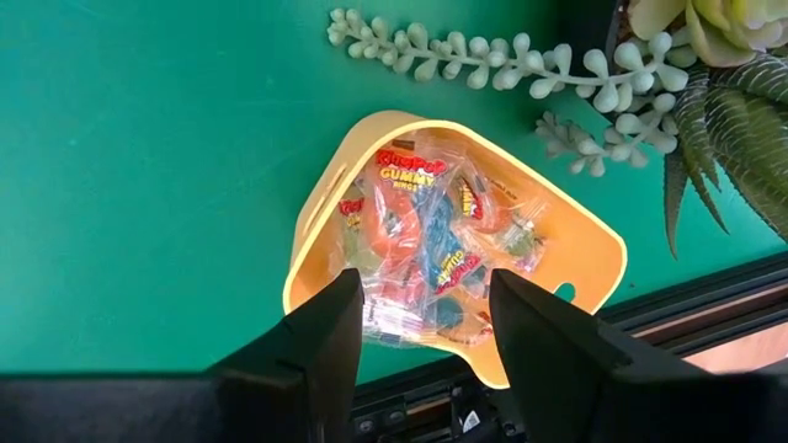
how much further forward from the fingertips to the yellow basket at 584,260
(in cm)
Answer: 9.1 cm.
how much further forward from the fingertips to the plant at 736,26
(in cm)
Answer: 4.4 cm.
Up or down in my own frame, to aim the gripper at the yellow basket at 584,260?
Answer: Down.
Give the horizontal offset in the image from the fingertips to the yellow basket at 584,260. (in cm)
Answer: Right by 8.9 cm.
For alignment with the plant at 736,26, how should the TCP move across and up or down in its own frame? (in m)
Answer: Right by 0.099 m and up by 0.069 m.
